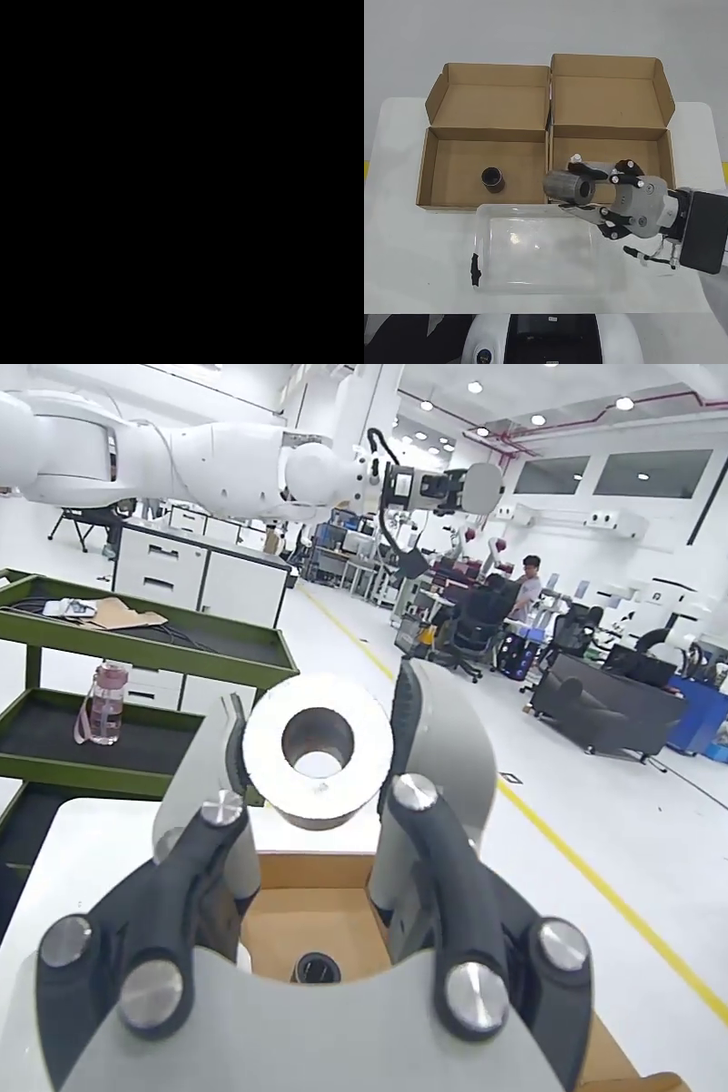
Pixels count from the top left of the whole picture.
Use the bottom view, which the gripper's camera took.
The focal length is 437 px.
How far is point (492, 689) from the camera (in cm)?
432.2
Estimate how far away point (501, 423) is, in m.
6.303
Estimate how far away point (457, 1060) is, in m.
0.052
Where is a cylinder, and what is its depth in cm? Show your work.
Location: (314, 966)
Opposite edges: (294, 967), (338, 967)
Size in the image = 338 - 294 = 44 px
Real size ≈ 4.7 cm
Depth = focal length × real size / size in the image = 437 × 4.7 / 44 = 46.7 cm
